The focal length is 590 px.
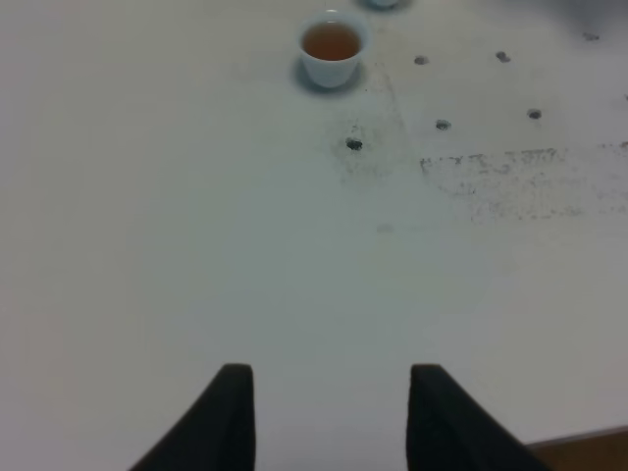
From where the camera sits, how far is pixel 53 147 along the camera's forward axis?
417 millimetres

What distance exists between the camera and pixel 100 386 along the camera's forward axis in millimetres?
323

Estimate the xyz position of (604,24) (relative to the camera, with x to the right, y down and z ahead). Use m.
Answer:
(0.232, -0.175, 0.487)

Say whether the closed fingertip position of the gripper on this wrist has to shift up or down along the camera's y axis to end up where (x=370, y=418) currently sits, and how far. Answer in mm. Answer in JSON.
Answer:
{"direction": "down", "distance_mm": 64}

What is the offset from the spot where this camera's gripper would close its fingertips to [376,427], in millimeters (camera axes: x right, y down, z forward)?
(26, 68, 188)

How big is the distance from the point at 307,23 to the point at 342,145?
0.095m

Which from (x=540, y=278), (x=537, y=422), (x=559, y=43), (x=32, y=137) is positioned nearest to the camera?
(x=537, y=422)

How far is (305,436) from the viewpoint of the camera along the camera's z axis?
309mm

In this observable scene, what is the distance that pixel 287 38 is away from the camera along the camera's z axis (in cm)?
48.0

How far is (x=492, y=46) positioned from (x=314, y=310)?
0.269m

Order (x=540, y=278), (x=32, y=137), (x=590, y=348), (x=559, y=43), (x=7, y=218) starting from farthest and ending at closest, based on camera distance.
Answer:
(x=559, y=43), (x=32, y=137), (x=7, y=218), (x=540, y=278), (x=590, y=348)

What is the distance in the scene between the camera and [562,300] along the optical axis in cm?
35.2

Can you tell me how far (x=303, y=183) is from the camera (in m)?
0.401

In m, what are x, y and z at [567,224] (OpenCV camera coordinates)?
(0.158, -0.010, 0.382)

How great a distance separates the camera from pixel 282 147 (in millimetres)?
418

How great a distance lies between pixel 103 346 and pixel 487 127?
29.3 cm

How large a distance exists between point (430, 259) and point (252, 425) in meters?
0.263

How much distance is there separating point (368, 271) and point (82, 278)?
17.2 centimetres

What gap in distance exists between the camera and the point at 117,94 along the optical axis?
17.57 inches

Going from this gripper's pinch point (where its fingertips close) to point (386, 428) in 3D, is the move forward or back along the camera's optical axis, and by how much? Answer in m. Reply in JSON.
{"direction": "forward", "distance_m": 0.187}

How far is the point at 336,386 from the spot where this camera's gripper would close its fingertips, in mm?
206

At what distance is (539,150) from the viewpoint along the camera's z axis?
1.364ft

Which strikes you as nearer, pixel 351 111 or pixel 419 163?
pixel 419 163

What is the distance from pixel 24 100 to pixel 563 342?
403 millimetres

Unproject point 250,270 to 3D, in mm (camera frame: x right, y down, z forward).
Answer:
(-42, 19, 363)

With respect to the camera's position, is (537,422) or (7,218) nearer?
(537,422)

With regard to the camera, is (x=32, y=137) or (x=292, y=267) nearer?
(x=292, y=267)
